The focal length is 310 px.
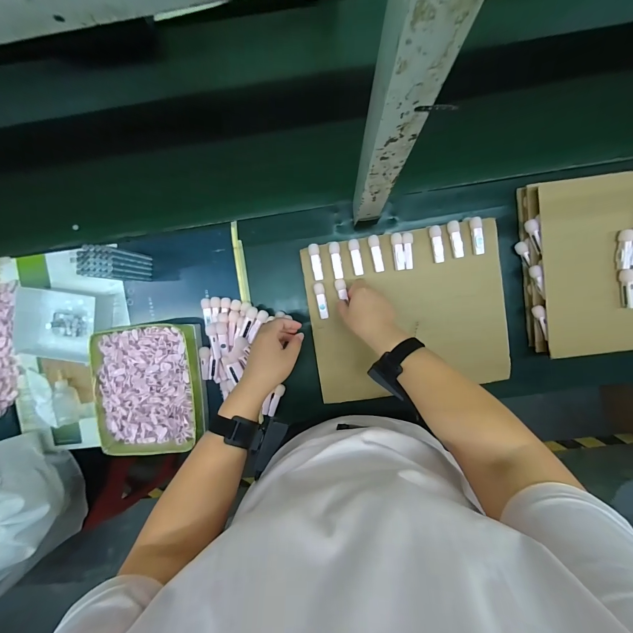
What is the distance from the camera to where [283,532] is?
230 millimetres

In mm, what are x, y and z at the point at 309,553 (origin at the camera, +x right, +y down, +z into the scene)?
(-5, 166, 214)

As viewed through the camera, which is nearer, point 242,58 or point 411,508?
point 411,508

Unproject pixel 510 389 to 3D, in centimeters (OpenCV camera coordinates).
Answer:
(36.0, 13.5, 56.7)

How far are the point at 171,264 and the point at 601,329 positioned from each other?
0.810m

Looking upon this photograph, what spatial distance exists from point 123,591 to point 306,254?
472 mm

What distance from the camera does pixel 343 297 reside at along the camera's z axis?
54.9cm

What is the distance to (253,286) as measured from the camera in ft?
1.960

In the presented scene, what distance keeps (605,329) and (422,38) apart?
61.7cm

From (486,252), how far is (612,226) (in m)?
0.224

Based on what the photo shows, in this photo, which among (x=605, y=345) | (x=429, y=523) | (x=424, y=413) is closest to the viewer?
(x=429, y=523)

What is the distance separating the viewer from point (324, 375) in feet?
1.891

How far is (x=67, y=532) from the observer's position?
0.801 m

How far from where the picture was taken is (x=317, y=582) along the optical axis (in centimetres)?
19.7

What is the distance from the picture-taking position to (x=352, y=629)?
0.567 ft

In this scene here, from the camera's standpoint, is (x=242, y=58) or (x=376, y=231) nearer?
(x=376, y=231)

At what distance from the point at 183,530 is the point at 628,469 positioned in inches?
68.43

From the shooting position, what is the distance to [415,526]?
21.9 centimetres

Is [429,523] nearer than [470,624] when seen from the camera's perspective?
No

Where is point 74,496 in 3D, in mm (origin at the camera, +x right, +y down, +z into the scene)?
(-629, 469, 794)

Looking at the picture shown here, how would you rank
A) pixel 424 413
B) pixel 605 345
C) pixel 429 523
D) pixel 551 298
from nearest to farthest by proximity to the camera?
pixel 429 523 → pixel 424 413 → pixel 605 345 → pixel 551 298

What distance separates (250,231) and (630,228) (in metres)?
0.648

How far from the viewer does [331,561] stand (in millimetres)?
209
